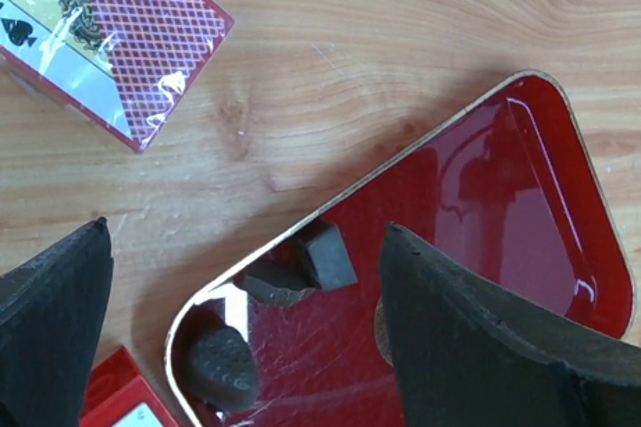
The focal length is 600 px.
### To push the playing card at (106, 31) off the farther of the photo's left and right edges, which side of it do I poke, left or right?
Left.

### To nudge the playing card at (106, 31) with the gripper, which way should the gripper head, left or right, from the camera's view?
Left.

